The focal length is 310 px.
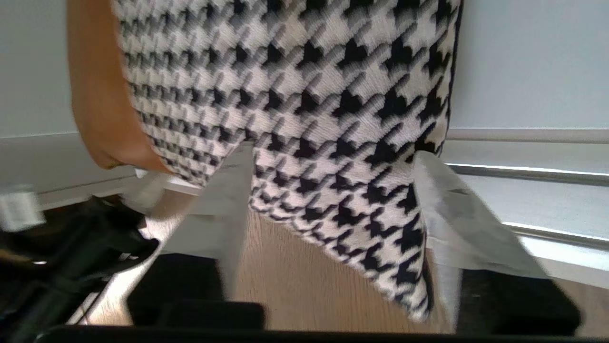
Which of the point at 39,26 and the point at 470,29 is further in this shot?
the point at 39,26

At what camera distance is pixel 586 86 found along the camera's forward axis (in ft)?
0.584

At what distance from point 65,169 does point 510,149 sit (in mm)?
602

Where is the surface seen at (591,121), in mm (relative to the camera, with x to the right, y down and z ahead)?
(170, -30, 181)

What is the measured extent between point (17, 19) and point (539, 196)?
2.075ft

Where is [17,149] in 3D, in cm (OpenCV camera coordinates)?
(-42.4, -3.3, 44.6)

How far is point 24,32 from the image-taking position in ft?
1.387

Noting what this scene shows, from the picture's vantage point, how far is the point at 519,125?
202 mm

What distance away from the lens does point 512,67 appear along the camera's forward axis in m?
0.195

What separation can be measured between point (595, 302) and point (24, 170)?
0.703 metres

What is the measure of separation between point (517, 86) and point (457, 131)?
1.82 inches

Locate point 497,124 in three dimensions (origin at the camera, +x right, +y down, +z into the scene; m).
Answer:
(0.132, -0.033, 0.210)

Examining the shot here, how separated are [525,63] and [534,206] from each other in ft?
0.315

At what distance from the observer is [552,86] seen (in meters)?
0.186

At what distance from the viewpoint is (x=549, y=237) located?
208mm

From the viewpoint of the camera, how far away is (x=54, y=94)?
46.2 centimetres

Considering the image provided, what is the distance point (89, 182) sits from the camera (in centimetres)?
52.1

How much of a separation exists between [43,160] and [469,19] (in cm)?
58.8

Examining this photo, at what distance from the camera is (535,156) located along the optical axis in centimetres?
20.1

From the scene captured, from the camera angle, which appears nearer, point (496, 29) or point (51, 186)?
point (496, 29)

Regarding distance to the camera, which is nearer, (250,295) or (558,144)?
(558,144)
